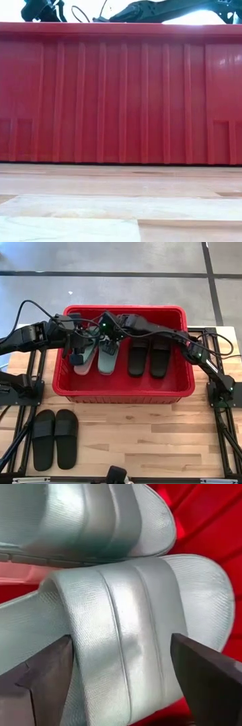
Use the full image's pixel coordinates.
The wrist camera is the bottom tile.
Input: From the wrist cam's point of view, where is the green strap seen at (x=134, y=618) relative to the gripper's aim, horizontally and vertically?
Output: Right 0.006 m, up 0.008 m
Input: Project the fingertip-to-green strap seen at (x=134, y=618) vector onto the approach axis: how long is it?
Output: 0.012 m
